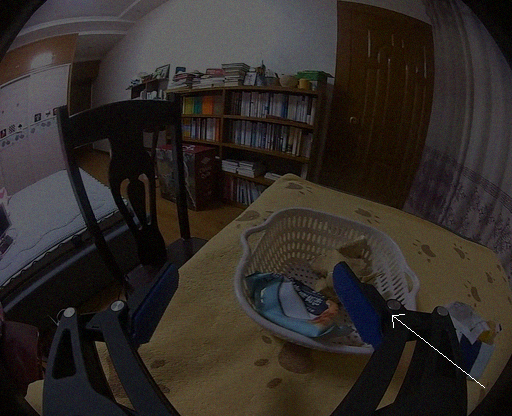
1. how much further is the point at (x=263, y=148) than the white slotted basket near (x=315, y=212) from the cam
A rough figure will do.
136 cm
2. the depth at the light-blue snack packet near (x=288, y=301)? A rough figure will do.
15 cm
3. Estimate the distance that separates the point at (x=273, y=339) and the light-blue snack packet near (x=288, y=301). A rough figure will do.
6 cm
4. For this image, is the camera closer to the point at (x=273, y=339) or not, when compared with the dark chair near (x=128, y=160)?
Yes
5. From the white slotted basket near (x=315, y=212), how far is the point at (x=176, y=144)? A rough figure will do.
54 cm
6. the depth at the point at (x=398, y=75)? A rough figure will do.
95 cm
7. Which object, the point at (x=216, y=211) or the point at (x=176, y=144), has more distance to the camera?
The point at (x=216, y=211)
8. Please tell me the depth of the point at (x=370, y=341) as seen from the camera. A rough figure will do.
6 cm
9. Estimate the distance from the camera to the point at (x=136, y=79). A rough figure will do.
208 cm
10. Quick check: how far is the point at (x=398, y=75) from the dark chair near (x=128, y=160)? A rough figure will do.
181 cm
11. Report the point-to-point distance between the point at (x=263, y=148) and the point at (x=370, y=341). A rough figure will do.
165 cm
